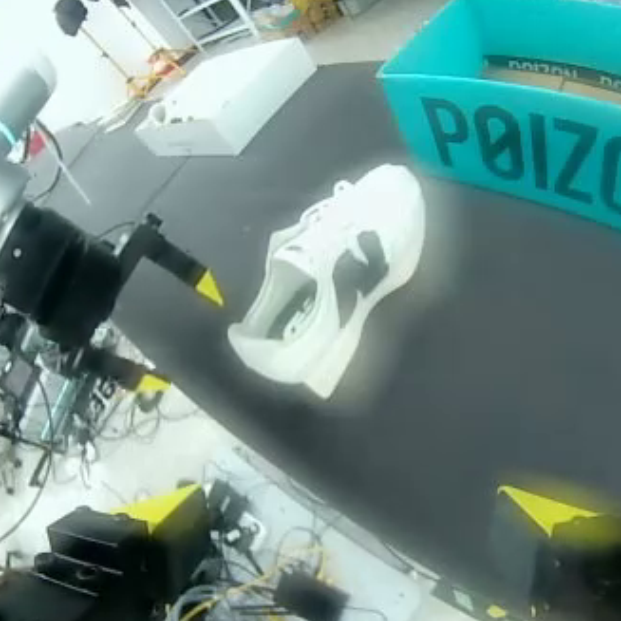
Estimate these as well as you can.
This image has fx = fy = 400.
- Figure out whether the shoe or the white shoebox near <236, 97> is nearer the camera. Reply in plain English.
- Between the white shoebox near <236, 97> and the shoe, the lens is nearest to the shoe.
- Say the depth of the teal shoebox near <606, 114>. Reply in plain English.
- The estimated depth of the teal shoebox near <606, 114> from the camera is 24.7 centimetres.
- how wide is the shoe, more than 7 centimetres?
- yes
